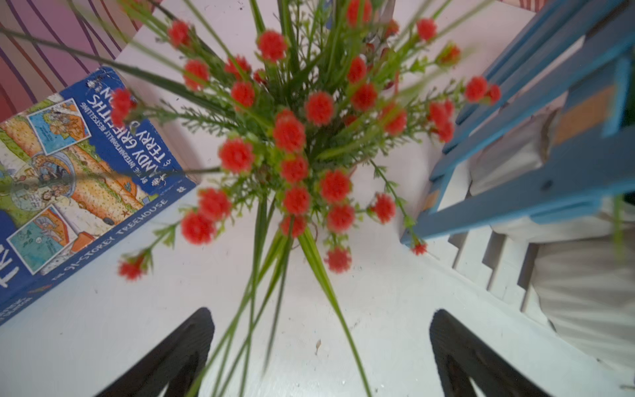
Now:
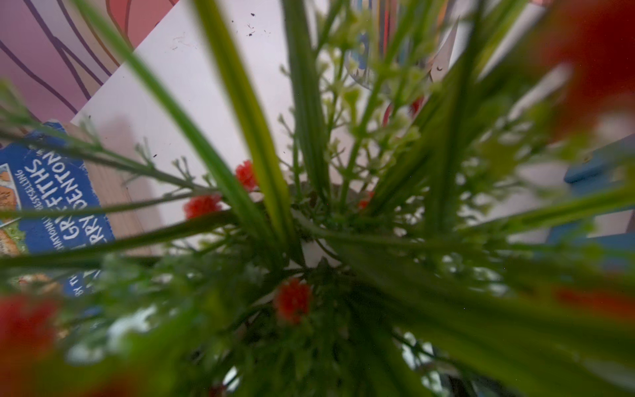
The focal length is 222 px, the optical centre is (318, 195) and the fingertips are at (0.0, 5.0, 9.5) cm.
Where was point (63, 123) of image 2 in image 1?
[113, 69]
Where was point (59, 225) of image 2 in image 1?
[121, 139]
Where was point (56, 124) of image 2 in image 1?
[108, 68]
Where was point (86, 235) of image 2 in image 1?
[143, 144]
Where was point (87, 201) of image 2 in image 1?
[140, 122]
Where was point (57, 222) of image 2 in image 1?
[118, 137]
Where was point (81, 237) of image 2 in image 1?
[139, 145]
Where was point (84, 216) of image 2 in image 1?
[139, 131]
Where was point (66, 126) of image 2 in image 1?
[116, 71]
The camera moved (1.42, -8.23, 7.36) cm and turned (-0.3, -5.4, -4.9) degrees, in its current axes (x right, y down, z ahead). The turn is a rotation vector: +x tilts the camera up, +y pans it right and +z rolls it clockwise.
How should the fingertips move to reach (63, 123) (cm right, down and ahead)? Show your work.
In image 1: (113, 69)
Lens distortion: small
With the camera's turn undone = (113, 69) rotated by (0.3, 5.4, 4.9) degrees = (159, 62)
Parallax in x = 159 − 63 = 96 px
Pixels from centre = 159 − 318 = -159 px
Depth = (focal length × move right − pixels from centre × move ahead) ÷ parallax = (222 × 1.42 − (-159) × 7.36) ÷ 96 = (315.24 − (-1170.24)) ÷ 96 = 1485.48 ÷ 96 = 15.5 cm
Right of the camera ≈ -17.8 cm
Down from the camera ≈ -4.6 cm
From the fingertips = (right, down, depth) − fingertips = (-17.8, -4.6, 15.5) − (0.0, 5.0, 9.5) = (-17.8, -9.6, 6.0) cm
Between the fingers? no
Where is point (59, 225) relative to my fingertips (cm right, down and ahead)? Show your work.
In image 1: (121, 139)
Lens distortion: small
With the camera's turn undone = (121, 139) rotated by (0.3, 5.4, 4.9) degrees = (160, 127)
Parallax in x = 160 − 59 = 101 px
Pixels from centre = 160 − 318 = -158 px
Depth = (focal length × move right − pixels from centre × move ahead) ÷ parallax = (222 × 1.42 − (-158) × 7.36) ÷ 101 = (315.24 − (-1162.88)) ÷ 101 = 1478.12 ÷ 101 = 14.6 cm
Right of the camera = (x − centre x) × depth ÷ focal length = (59 − 318) × 14.6 ÷ 222 = -17.0 cm
Down from the camera = (y − centre y) × depth ÷ focal length = (225 − 195) × 14.6 ÷ 222 = 2.0 cm
From the fingertips = (right, down, depth) − fingertips = (-17.0, 2.0, 14.6) − (0.0, 5.0, 9.5) = (-17.0, -3.0, 5.1) cm
Between the fingers? no
